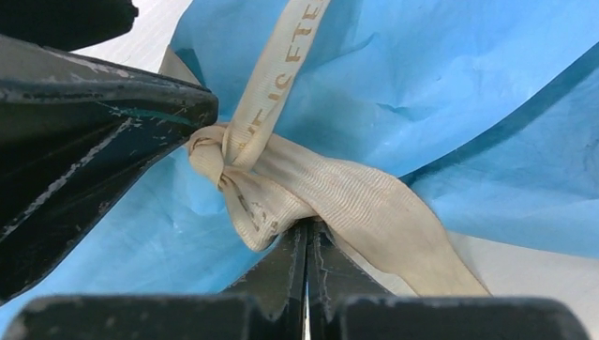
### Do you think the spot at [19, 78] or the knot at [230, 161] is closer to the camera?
Looks like the spot at [19, 78].

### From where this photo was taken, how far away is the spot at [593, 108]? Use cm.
Depth: 13.1 centimetres.

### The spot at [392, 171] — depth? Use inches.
The depth is 5.2 inches.

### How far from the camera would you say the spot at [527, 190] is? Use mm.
131 millimetres from the camera.

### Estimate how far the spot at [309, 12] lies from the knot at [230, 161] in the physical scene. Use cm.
Roughly 6.0 centimetres in a straight line.

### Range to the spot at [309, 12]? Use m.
Approximately 0.145 metres.

